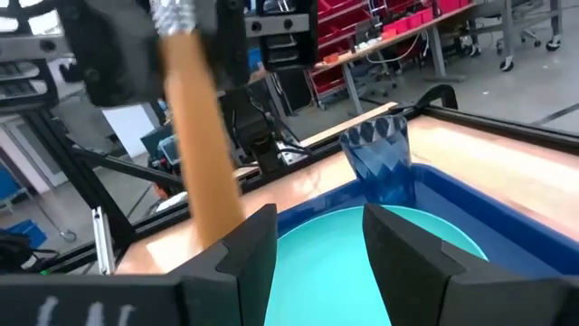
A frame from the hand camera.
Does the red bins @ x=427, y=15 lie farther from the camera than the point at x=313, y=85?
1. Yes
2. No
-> 2. No
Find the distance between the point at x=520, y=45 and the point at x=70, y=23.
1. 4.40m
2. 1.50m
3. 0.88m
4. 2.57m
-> 1. 4.40m
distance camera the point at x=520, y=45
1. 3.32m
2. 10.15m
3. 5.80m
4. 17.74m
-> 1. 3.32m
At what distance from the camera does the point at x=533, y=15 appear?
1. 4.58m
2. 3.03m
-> 2. 3.03m
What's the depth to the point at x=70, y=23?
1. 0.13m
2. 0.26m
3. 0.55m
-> 1. 0.13m
